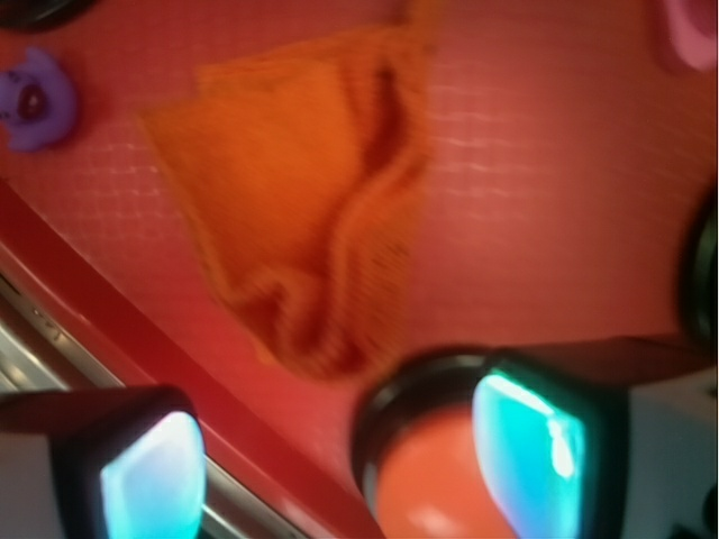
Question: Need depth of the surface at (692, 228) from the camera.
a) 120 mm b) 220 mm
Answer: a)

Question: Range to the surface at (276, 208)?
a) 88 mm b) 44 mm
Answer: a)

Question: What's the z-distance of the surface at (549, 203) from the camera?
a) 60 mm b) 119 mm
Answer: b)

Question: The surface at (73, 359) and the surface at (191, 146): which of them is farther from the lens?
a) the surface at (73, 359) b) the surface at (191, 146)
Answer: a)

